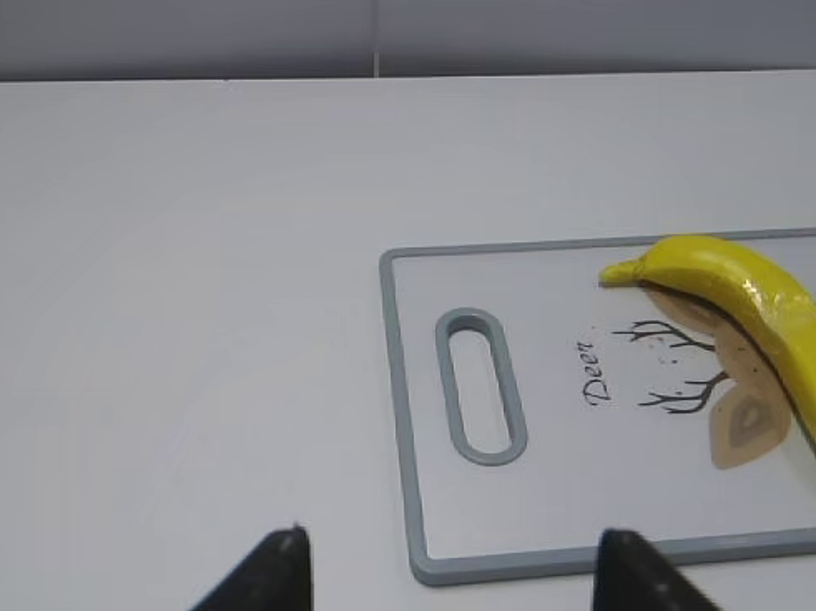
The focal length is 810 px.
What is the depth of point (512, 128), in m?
0.630
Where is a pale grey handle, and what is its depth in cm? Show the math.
Location: (471, 319)
Opposite edges: (445, 393), (513, 380)
Apparent size = √((513 − 445)² + (393 − 380)²) = 69 px
Actual size ≈ 3.9 cm
Depth = focal length × actual size ÷ apparent size = 810 × 3.9 ÷ 69 = 45.8 cm
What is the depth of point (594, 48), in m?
0.693
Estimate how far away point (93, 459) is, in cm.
42.0
